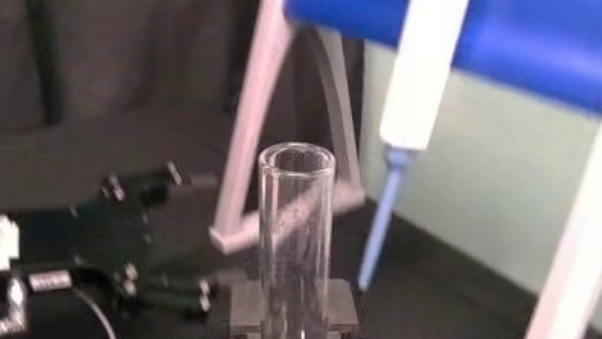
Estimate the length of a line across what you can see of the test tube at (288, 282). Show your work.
Actual size: about 1.5 cm
Endpoints: (261, 282), (326, 282)
Apparent size = 326 - 261 = 65 px
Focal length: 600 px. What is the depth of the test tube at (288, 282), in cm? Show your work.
Distance = focal length * actual size / apparent size = 600 * 1.5 / 65 = 13.8 cm
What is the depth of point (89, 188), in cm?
62.2
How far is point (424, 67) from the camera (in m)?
0.335
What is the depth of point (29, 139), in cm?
71.8
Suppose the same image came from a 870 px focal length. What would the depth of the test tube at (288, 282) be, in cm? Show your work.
Distance = focal length * actual size / apparent size = 870 * 1.5 / 65 = 20.1 cm
